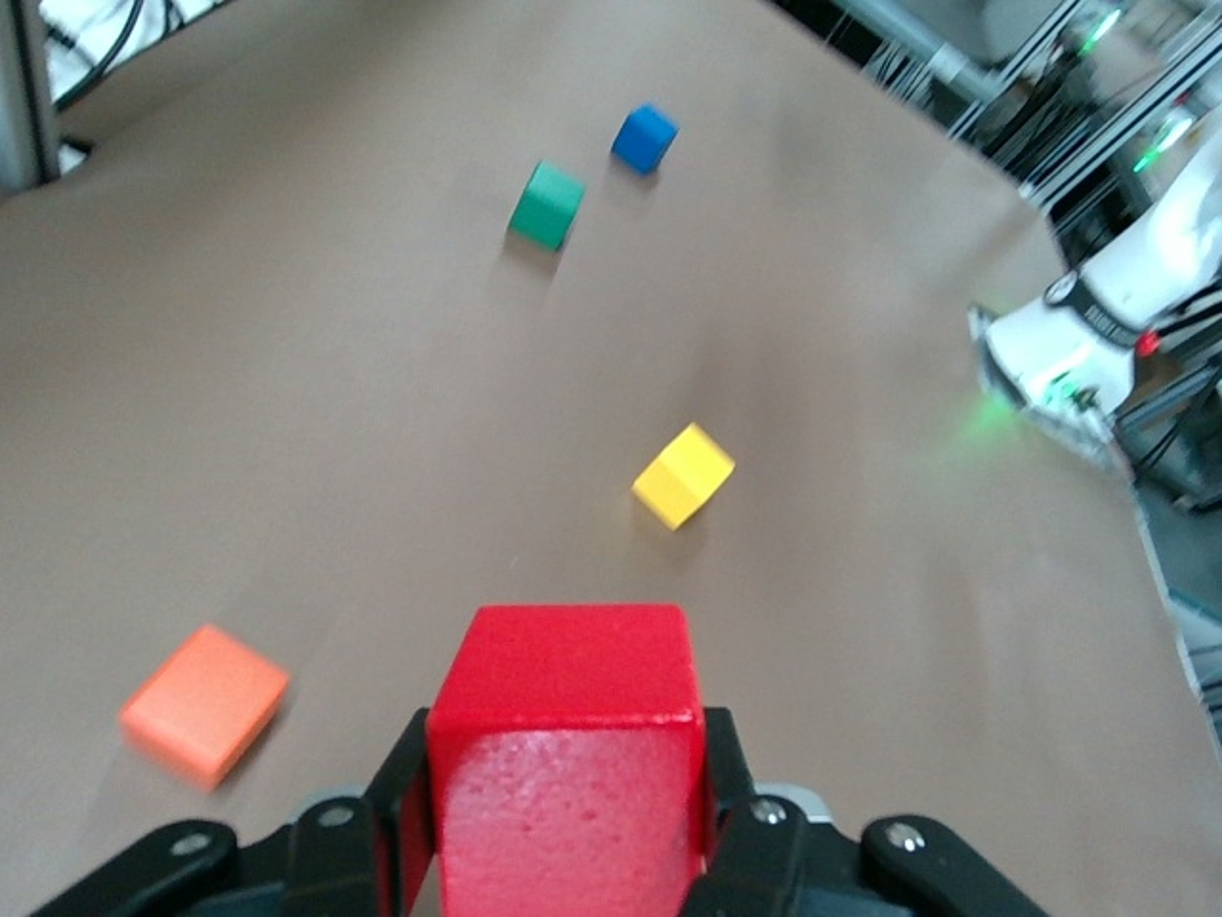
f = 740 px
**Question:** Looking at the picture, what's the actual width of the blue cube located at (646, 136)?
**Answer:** 5.7 centimeters.

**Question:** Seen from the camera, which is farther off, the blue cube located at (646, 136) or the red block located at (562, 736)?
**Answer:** The blue cube.

